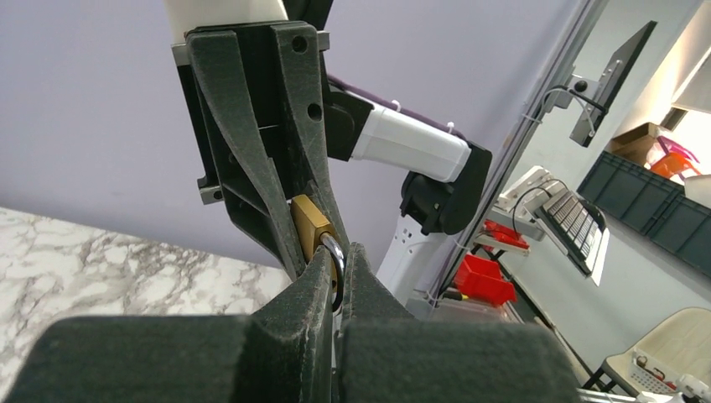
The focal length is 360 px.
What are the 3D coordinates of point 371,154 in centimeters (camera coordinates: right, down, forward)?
(1.2, -5.0, 36.1)

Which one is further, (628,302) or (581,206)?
(628,302)

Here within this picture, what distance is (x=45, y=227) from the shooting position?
2.338 ft

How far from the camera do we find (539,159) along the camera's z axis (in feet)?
9.52

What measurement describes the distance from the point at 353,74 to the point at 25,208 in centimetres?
74.1

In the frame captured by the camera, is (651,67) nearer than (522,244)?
No

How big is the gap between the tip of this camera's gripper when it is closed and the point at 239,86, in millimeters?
91

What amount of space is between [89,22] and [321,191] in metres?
0.72

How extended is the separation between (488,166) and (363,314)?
16.78 inches

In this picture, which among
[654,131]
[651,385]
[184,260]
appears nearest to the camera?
[184,260]

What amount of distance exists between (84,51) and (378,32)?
53.7 centimetres

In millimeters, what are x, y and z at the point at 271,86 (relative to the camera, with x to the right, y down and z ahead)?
(-46, -63, 190)

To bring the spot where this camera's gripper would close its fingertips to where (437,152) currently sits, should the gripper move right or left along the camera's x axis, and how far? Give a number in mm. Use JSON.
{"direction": "right", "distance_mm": 98}

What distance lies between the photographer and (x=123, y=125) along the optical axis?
71.2cm

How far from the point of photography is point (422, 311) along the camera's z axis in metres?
0.92

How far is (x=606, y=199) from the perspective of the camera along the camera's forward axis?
2.39m

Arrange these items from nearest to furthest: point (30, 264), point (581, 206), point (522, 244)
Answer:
point (30, 264), point (581, 206), point (522, 244)

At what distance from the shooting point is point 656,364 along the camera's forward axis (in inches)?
68.20

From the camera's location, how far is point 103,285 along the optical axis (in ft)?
2.10

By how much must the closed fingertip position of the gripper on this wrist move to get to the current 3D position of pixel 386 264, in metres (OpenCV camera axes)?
(0.050, 0.072, 0.409)

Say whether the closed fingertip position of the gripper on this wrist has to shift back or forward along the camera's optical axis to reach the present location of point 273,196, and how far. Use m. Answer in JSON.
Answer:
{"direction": "forward", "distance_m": 0.019}

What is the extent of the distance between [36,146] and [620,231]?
2.83 meters

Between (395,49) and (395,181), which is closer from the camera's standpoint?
(395,49)

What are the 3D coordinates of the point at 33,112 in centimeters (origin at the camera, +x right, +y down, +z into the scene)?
(-61.7, -17.7, 68.1)

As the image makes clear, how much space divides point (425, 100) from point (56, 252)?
2.518 feet

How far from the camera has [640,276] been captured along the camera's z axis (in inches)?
83.89

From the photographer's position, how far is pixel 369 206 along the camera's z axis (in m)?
0.87
